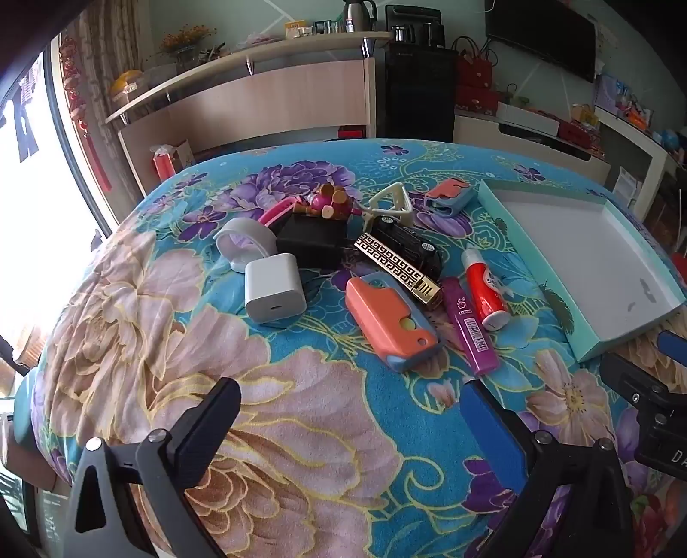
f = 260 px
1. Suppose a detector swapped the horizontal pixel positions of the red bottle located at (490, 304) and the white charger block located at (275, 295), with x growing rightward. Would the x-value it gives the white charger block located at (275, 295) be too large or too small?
too large
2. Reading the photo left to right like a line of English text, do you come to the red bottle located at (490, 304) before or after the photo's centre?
after
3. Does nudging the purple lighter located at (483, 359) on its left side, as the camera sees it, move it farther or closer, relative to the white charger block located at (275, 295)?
farther
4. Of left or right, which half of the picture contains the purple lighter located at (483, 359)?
right
